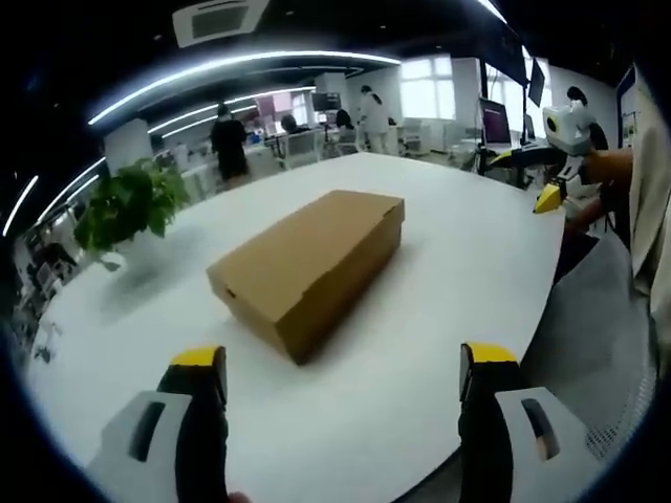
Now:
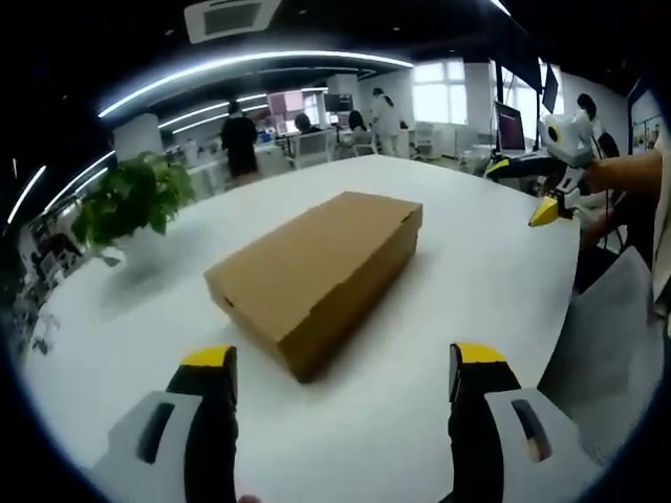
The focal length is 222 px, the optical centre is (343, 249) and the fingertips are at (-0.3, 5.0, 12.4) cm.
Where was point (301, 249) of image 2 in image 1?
[293, 245]
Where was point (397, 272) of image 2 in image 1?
[383, 264]
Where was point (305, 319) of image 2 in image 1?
[298, 302]
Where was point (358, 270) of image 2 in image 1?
[344, 259]
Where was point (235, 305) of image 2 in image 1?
[236, 295]
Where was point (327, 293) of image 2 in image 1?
[317, 279]
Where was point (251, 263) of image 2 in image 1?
[247, 259]
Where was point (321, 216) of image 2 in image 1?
[310, 214]
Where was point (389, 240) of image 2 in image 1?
[372, 232]
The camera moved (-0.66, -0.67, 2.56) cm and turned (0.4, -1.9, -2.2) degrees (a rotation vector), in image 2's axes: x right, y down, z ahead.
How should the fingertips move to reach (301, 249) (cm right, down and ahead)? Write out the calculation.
Match in image 1: (293, 245)
Lens distortion: small
With the camera's turn undone = (293, 245) rotated by (-0.4, 1.9, 2.2) degrees = (301, 245)
Parallax in y = 245 - 249 = -4 px, too small to triangulate
Estimated depth ≈ 25.6 cm
Right of the camera ≈ -5.0 cm
Down from the camera ≈ 0.0 cm
From the fingertips = (right, down, depth) - fingertips = (-5.0, 0.0, 25.6) - (-0.3, 5.0, 12.4) = (-4.7, -5.0, 13.2) cm
Between the fingers? no
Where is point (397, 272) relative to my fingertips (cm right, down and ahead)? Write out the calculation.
Match in image 1: (383, 264)
Lens distortion: small
With the camera's turn undone = (383, 264) rotated by (-0.4, 1.9, 2.2) degrees = (390, 267)
Parallax in x = 390 - 397 = -7 px, too small to triangulate
Estimated depth ≈ 33.7 cm
Right of the camera ≈ 8.4 cm
Down from the camera ≈ 3.6 cm
From the fingertips = (right, down, depth) - fingertips = (8.4, 3.6, 33.7) - (-0.3, 5.0, 12.4) = (8.7, -1.4, 21.3) cm
Between the fingers? no
